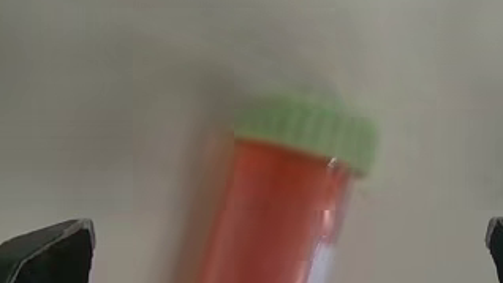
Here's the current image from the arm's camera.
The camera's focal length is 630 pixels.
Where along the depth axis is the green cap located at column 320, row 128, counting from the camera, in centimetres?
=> About 14.5cm.
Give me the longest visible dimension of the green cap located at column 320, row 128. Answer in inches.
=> About 1.3in.
